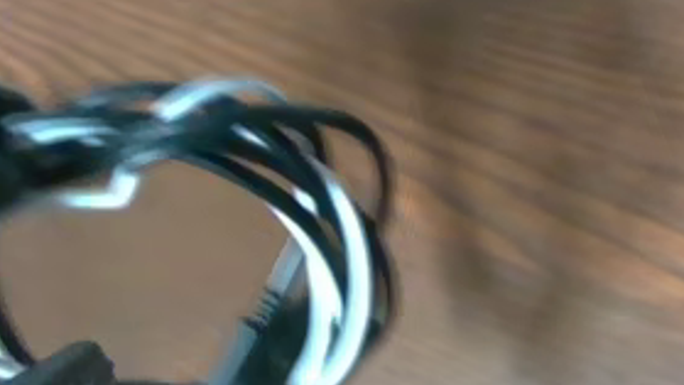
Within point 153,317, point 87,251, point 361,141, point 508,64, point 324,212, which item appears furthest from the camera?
point 87,251

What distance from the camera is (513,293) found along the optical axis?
0.31 metres

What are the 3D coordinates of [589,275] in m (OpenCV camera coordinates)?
(0.095, 0.032, 0.299)

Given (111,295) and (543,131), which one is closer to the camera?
(543,131)

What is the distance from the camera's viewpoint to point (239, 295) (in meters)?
0.39

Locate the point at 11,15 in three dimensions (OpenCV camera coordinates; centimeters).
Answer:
(-22.5, -12.3, 58.4)

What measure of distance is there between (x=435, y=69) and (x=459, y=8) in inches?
1.30

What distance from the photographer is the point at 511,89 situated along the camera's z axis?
0.34 meters

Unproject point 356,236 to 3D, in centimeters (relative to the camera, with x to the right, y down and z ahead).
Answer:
(0.4, 1.0, 19.3)

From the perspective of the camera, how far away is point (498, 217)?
1.076 feet

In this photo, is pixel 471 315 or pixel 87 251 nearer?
pixel 471 315

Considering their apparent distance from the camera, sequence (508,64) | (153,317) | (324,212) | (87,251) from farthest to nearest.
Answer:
(87,251) → (153,317) → (508,64) → (324,212)

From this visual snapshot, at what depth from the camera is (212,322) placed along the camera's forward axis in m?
0.40

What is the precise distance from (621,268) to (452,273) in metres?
0.07

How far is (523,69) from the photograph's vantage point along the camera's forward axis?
34.3 cm

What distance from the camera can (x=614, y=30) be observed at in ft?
1.06

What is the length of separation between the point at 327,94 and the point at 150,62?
135mm

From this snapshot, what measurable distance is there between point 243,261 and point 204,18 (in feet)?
0.51

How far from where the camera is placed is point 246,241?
40.0 centimetres

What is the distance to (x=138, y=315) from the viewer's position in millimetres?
423

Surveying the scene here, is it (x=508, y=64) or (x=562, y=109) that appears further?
(x=508, y=64)

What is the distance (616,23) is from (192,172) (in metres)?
0.23

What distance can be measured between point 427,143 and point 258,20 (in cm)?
14.1
